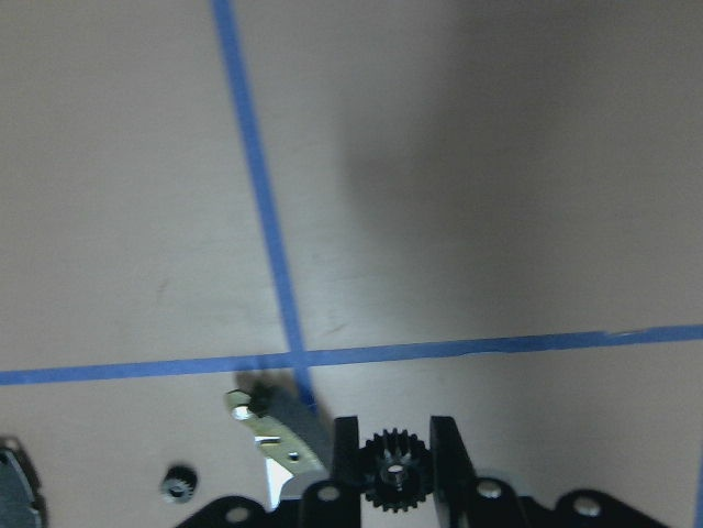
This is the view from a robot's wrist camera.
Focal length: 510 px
Of the spot at 156,113 and the small black toothed bearing gear at pixel 393,480, the one farther from the camera is the spot at 156,113.
Measured in 3D, the distance from the spot at 156,113 to the small black toothed bearing gear at pixel 393,480 is 0.211 meters.
The spot at 190,345 has a depth from the camera of 0.303 meters.
The range from the camera to the spot at 187,307 is 0.295 meters.
The spot at 497,287 appears at a camera distance of 0.282 meters.
Measured point to point, the spot at 470,431 and the spot at 546,327 are 0.081 meters apart.
In this image, the depth of the spot at 569,459 is roughly 0.316 meters.
